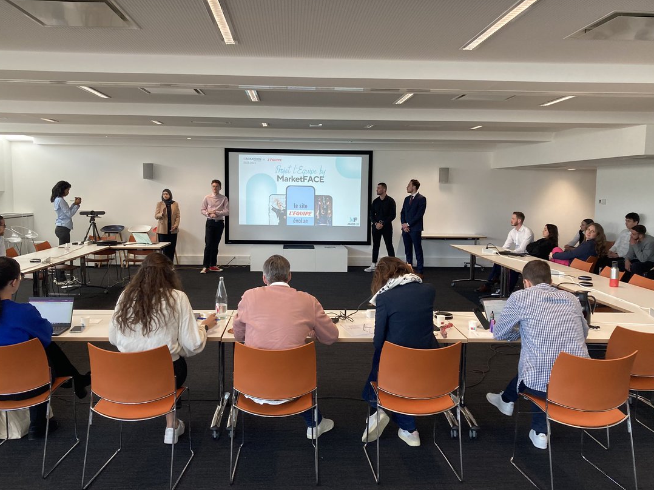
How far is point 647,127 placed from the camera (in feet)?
20.9

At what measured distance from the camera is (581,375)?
2488 millimetres

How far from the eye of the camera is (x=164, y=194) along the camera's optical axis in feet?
29.3

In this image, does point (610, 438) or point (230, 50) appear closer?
point (610, 438)

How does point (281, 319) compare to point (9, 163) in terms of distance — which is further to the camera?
point (9, 163)

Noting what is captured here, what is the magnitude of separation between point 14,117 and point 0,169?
3335 millimetres

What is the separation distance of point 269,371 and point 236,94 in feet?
13.6

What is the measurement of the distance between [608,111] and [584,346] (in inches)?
190

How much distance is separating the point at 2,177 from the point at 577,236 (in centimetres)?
1176

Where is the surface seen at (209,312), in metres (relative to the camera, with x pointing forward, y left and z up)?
(3.57, 0.91, -0.52)

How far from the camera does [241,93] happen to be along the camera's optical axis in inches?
218

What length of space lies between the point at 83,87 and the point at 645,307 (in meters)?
5.98

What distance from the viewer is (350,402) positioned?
3649 millimetres

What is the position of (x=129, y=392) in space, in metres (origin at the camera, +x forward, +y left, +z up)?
(2.47, 1.06, -0.80)

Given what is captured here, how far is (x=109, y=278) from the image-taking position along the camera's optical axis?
8.54 metres

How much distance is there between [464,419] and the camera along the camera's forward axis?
11.1ft

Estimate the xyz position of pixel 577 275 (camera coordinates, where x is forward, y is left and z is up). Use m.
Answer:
(5.36, -2.87, -0.35)

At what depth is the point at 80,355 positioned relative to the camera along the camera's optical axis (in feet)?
15.1

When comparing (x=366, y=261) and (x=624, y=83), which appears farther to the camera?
(x=366, y=261)

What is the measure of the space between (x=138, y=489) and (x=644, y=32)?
451 cm

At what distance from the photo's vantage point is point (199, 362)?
174 inches

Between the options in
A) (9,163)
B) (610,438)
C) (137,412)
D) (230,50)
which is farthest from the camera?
(9,163)

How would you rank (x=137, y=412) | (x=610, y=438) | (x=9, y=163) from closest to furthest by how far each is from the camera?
1. (x=137, y=412)
2. (x=610, y=438)
3. (x=9, y=163)
